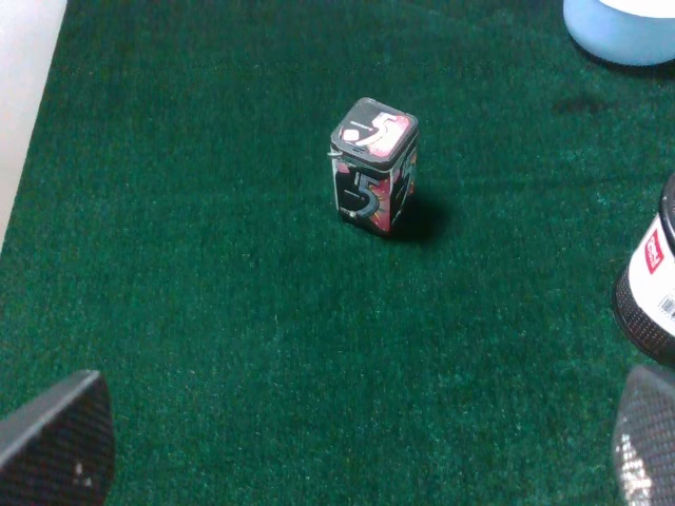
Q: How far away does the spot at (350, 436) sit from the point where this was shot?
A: 36.3 centimetres
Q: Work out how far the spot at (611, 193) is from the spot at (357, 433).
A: 24.0 centimetres
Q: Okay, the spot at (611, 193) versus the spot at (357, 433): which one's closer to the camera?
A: The spot at (357, 433)
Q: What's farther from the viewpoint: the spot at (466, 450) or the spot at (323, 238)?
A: The spot at (323, 238)
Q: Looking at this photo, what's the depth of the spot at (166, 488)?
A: 35.4 centimetres
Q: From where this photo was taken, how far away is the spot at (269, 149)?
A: 48.3 centimetres
